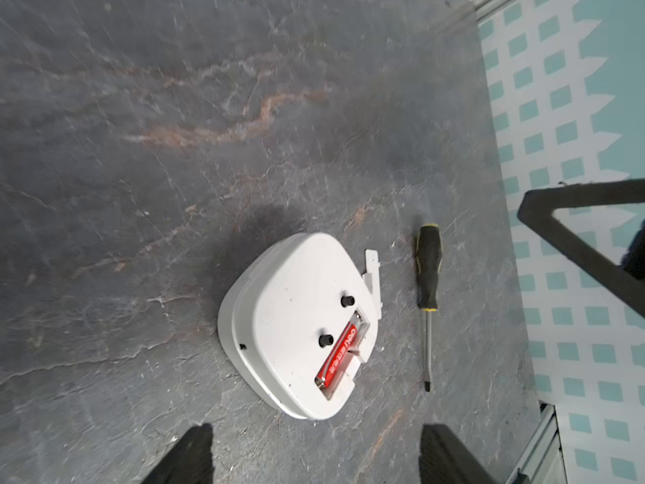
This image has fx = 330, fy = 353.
Is the screwdriver at <427, 242> left or right of the gripper, and by how much? (Unit: centimeters) Number only. Positive means right.
=> 11.6
how far do the fingers have to go forward to get to the screwdriver at <427, 242>
(Unit: centimeters) Number only.
=> 24.1
